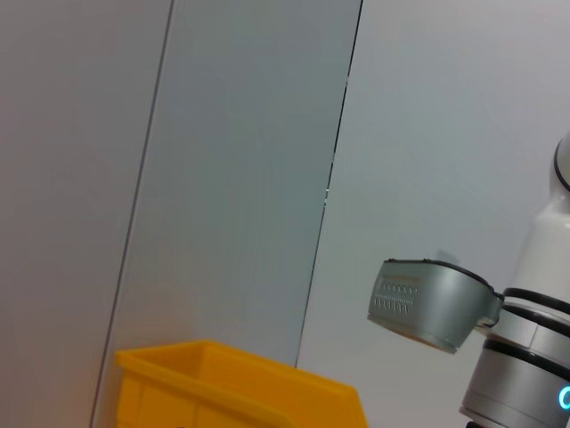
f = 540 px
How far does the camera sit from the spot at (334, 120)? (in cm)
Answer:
85.3
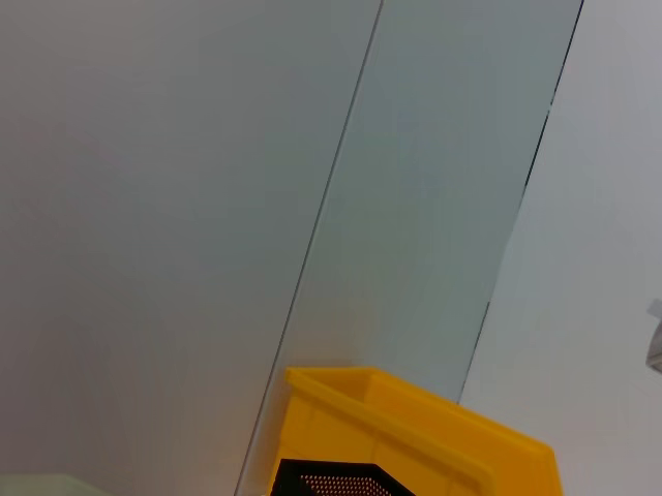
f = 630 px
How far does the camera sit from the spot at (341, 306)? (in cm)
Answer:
58.7
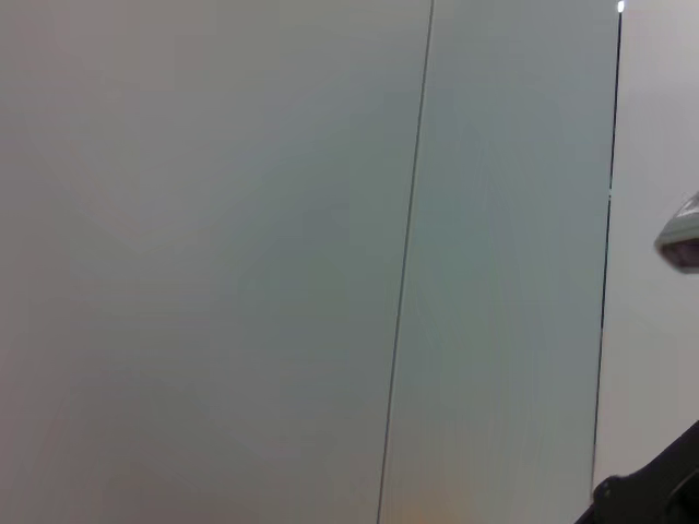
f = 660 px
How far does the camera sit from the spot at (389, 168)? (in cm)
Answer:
56.1
